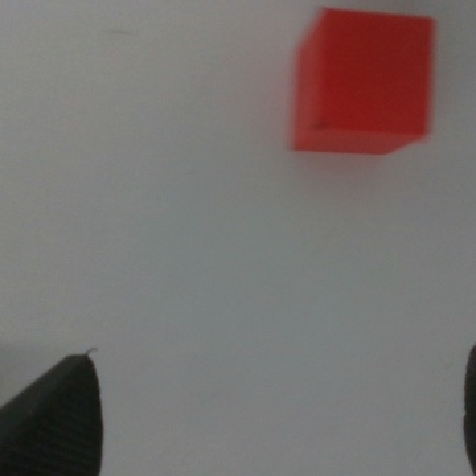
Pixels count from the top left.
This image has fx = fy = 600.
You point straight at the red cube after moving 3cm right and 3cm up.
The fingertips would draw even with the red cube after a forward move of 14cm.
